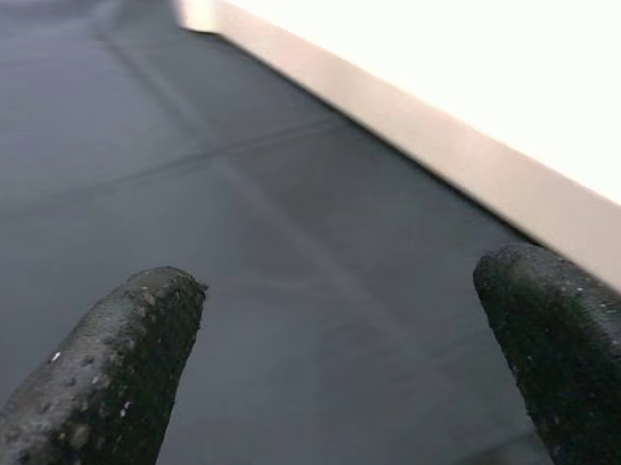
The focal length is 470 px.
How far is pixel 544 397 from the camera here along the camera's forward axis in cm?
7.7

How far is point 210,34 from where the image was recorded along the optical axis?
365mm

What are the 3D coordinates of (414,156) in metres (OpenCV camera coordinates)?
(0.053, -0.039, 0.237)

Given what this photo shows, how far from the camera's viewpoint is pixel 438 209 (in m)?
0.200

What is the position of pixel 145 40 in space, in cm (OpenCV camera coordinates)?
(-12.3, -14.3, 34.4)

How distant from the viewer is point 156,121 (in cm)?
25.5

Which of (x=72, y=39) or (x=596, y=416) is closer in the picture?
(x=596, y=416)

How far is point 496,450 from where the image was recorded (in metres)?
0.121

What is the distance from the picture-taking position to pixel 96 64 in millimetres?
309

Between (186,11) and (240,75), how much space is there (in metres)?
0.120

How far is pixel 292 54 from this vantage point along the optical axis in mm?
307

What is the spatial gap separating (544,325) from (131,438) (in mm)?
68

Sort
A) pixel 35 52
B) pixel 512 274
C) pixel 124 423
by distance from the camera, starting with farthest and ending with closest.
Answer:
pixel 35 52 → pixel 512 274 → pixel 124 423

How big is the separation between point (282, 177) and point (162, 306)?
5.70 inches

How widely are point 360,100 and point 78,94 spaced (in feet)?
0.550

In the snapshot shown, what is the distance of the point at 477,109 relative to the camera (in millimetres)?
211

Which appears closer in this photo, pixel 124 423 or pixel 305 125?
pixel 124 423

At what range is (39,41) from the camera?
0.334 metres

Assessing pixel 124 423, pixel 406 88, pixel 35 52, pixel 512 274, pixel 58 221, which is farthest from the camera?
pixel 35 52

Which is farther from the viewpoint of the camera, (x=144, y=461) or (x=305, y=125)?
(x=305, y=125)

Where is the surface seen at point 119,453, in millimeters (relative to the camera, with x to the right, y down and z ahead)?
(-26, 30, 63)

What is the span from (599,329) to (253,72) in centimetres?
28.0

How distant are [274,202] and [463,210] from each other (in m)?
0.082
